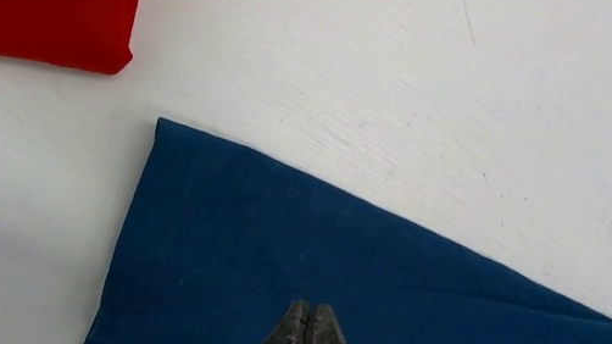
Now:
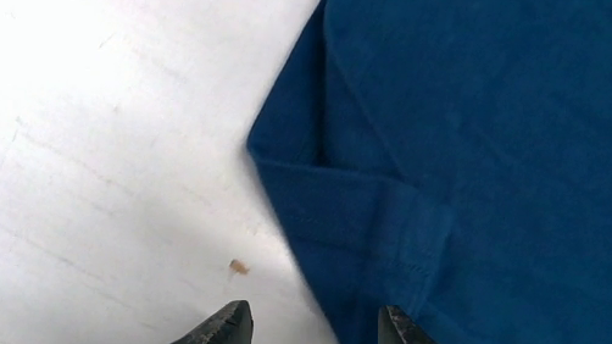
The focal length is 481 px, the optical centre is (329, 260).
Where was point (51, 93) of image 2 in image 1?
out of view
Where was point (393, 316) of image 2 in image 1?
on the gripper
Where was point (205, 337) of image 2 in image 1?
on the gripper
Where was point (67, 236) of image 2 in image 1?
out of view
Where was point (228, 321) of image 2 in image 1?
on the gripper
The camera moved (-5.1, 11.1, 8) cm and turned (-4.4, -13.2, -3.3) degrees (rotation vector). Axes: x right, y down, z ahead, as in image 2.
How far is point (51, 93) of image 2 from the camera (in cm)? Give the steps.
Same point in image 1: out of view, so can't triangulate
Depth ≈ 15.9 cm
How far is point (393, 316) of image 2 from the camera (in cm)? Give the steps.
Same point in image 1: it moves with the camera, so can't triangulate
Depth ≈ 12.8 cm
